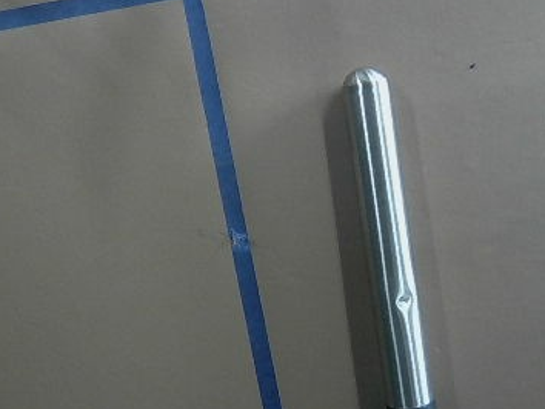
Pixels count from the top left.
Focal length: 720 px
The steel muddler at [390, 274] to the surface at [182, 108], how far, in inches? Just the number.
5.4

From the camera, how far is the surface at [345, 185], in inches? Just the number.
14.7

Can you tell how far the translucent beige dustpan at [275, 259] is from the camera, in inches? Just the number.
not found

